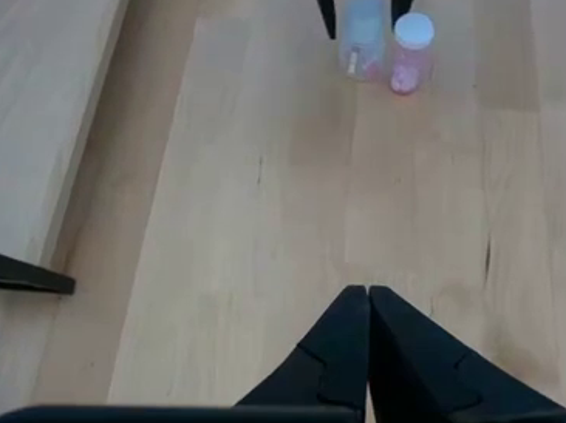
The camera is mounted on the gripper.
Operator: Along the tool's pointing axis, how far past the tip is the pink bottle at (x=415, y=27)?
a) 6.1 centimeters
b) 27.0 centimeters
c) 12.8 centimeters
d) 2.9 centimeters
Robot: b
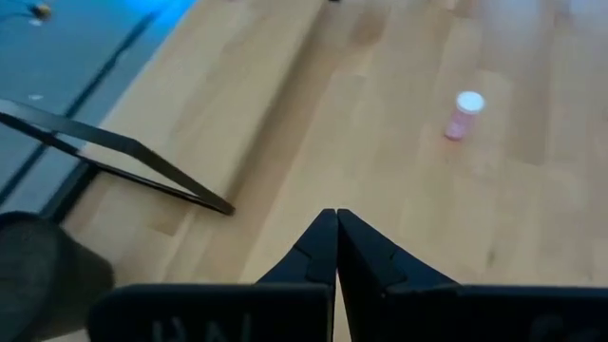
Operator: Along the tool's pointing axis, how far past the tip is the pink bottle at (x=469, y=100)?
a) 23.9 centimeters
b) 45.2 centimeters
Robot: a
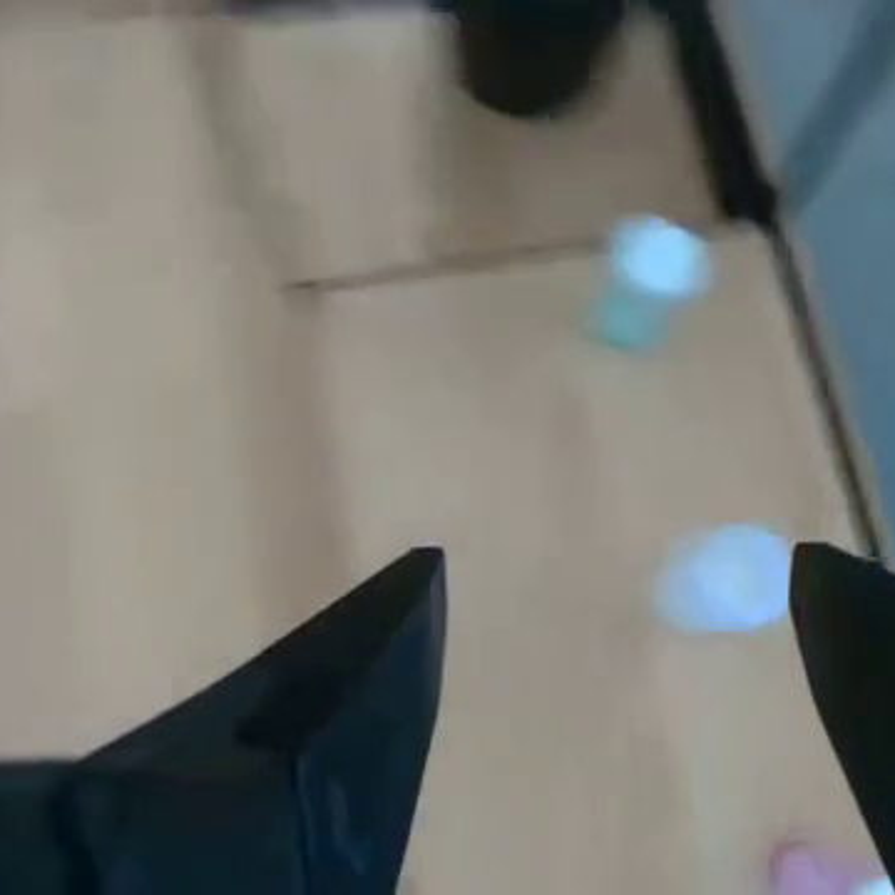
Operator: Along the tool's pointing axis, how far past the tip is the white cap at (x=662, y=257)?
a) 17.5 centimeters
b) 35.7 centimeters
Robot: a
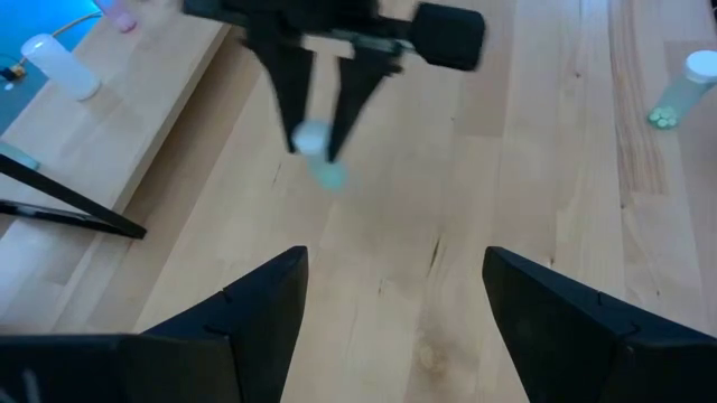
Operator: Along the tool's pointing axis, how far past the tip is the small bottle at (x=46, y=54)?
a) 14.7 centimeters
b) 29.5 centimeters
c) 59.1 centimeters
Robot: b
